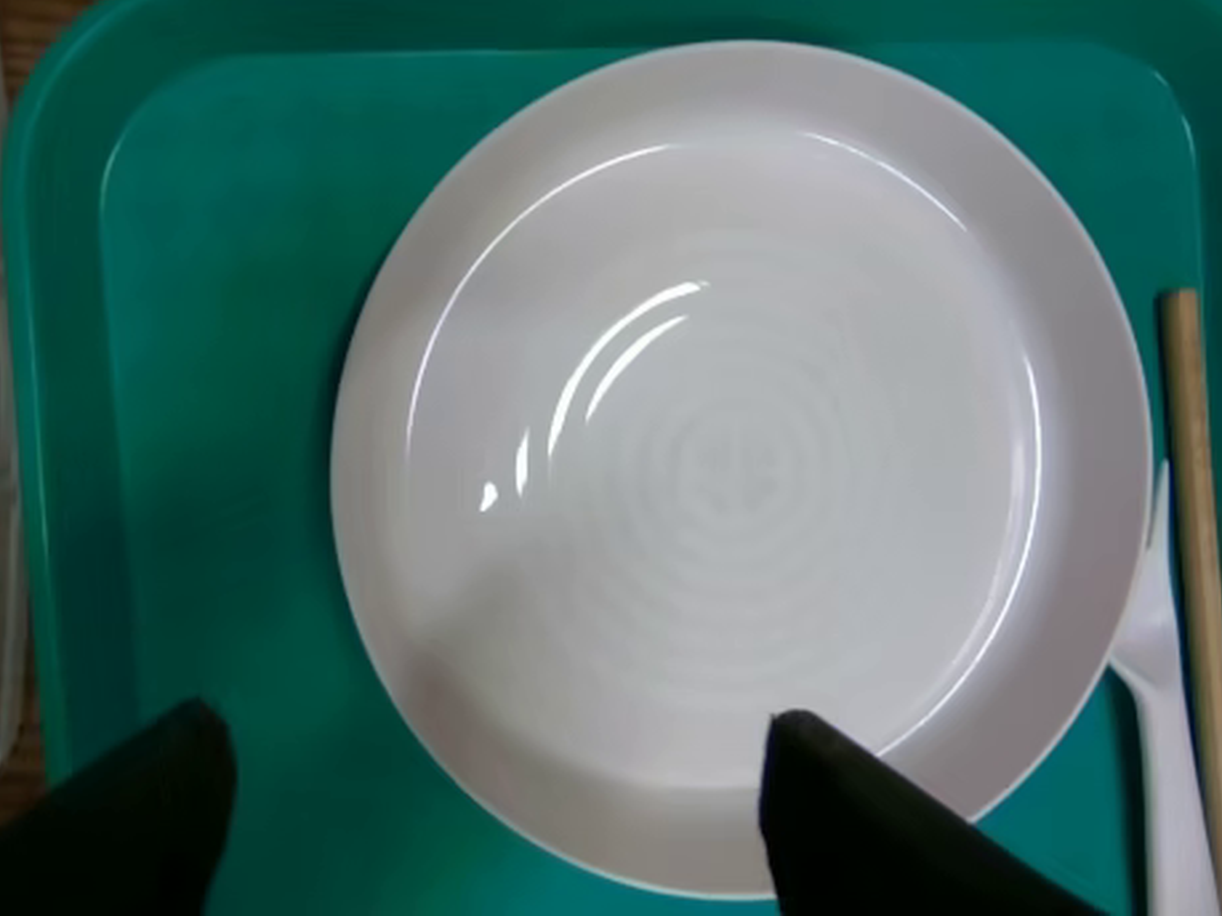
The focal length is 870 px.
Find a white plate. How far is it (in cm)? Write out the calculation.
Location: (744, 435)
Opposite edges: (353, 605), (1124, 318)
Size in the image = √((1124 − 353)² + (605 − 318)²) = 823 px
True size ≈ 18.5 cm
Distance = focal length × true size / size in the image = 870 × 18.5 / 823 = 19.6 cm
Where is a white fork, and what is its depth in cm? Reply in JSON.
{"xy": [1146, 645], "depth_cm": 21.4}
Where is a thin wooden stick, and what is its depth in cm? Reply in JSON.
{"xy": [1180, 315], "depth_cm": 21.7}
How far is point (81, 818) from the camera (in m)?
0.066
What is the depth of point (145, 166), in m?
0.190
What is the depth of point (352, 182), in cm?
19.6
